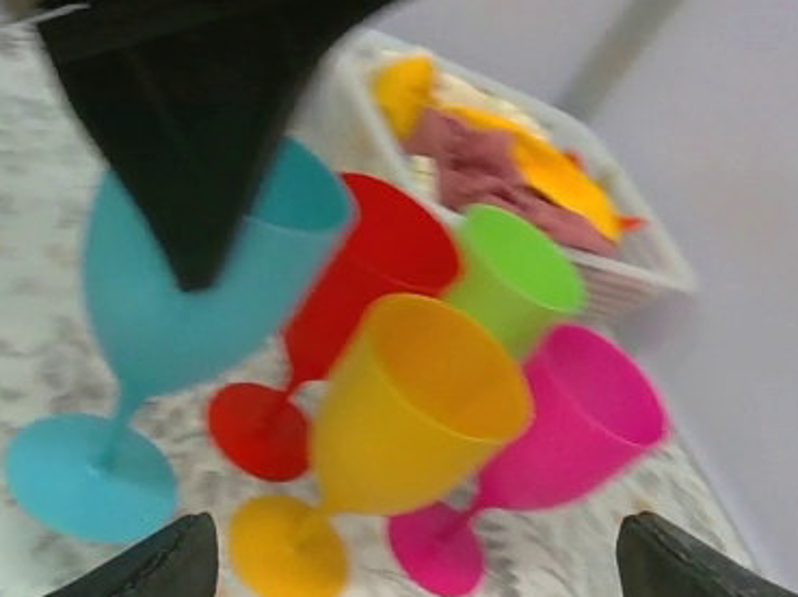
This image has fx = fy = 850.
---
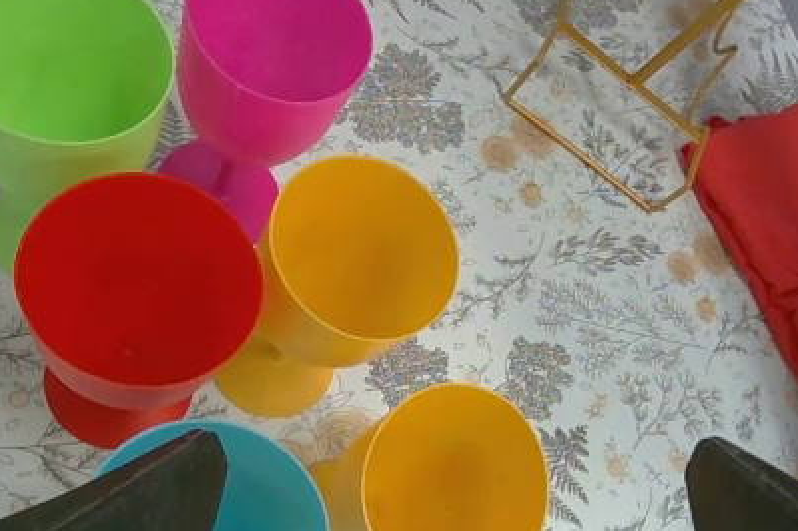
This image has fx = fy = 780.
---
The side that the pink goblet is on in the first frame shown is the right.
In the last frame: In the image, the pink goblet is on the left.
